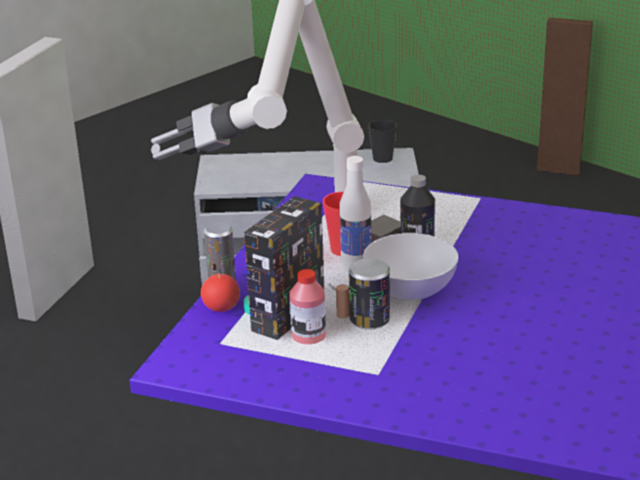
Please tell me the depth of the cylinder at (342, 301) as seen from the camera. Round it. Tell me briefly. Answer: It's roughly 2.1 m from the lens.
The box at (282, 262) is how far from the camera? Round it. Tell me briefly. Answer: That's 2.0 m.
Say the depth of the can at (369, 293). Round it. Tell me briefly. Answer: Depth: 2.1 m.
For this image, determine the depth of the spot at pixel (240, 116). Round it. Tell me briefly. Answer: It's roughly 2.2 m from the lens.
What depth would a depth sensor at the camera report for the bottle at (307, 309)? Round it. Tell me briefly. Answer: It's roughly 2.1 m from the lens.
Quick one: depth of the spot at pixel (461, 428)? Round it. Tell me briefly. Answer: Looks like 1.9 m.
